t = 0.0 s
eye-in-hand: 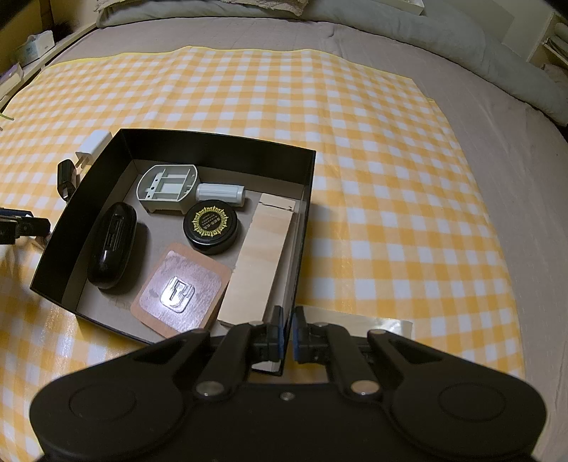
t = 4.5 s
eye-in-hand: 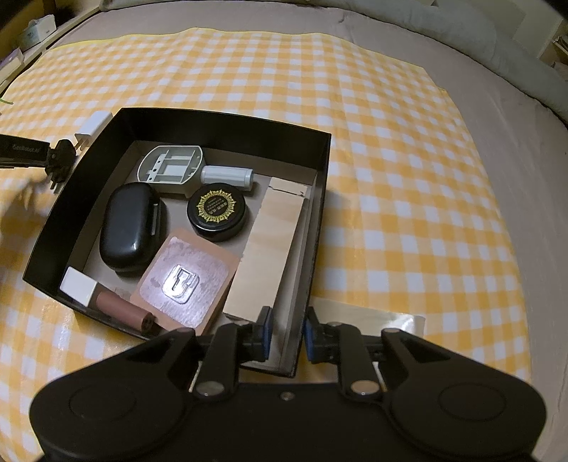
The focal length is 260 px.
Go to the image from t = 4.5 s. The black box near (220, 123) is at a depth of 20.0 cm.
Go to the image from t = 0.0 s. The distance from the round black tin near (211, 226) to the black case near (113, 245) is 8.7 cm.
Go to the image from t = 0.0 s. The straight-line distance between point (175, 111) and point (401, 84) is 45.1 cm.
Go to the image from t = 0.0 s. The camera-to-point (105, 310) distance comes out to 18.6 cm.
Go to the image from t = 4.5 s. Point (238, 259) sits 19.4 cm from the camera.
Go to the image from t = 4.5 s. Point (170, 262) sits 18.7 cm from the camera.
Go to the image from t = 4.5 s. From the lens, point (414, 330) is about 19.7 cm away.
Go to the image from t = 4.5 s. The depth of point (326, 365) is 17.9 cm.
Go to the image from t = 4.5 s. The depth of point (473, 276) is 23.8 cm.
